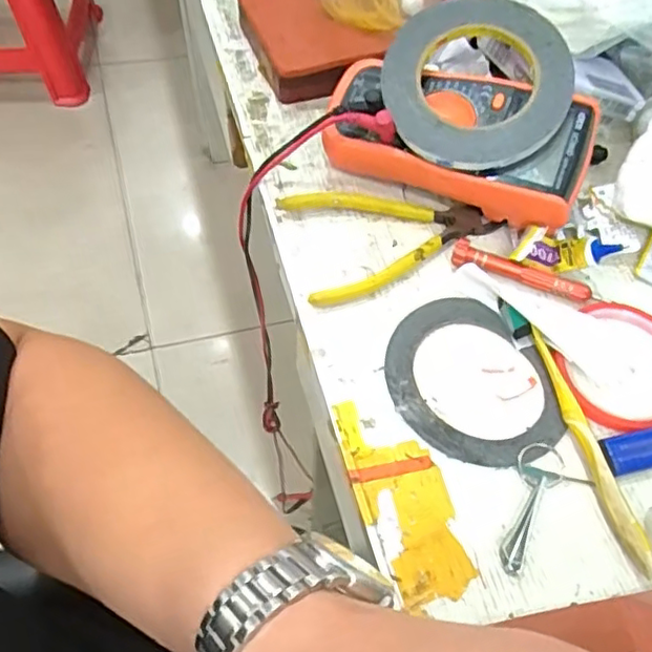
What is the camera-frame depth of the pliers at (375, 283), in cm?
45.2
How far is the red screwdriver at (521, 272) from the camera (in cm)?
44.1
